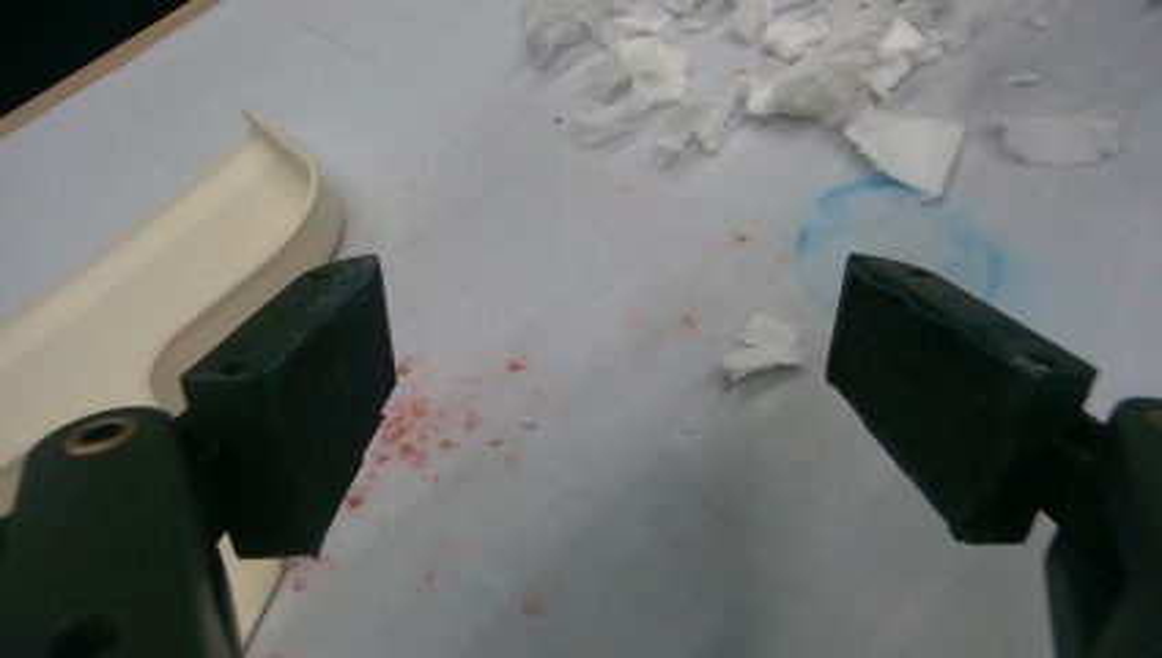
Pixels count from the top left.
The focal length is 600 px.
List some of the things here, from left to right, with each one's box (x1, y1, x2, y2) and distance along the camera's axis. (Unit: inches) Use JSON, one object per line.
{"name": "cream plastic tray", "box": [0, 112, 340, 639], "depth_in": 7.8}
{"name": "white paper scrap", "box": [573, 36, 691, 145], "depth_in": 8.1}
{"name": "white paper scrap", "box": [655, 85, 743, 164], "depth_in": 7.3}
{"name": "white paper scrap", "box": [721, 313, 803, 384], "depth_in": 5.6}
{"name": "white paper scrap", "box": [745, 49, 874, 126], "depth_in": 7.0}
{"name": "white paper scrap", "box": [762, 14, 828, 63], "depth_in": 7.6}
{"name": "white paper scrap", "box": [844, 107, 962, 197], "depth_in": 6.3}
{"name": "white paper scrap", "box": [863, 55, 913, 99], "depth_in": 6.8}
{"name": "white paper scrap", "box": [877, 16, 926, 60], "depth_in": 7.0}
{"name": "white paper scrap", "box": [924, 22, 970, 55], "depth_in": 7.1}
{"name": "white paper scrap", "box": [1003, 118, 1124, 167], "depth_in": 6.1}

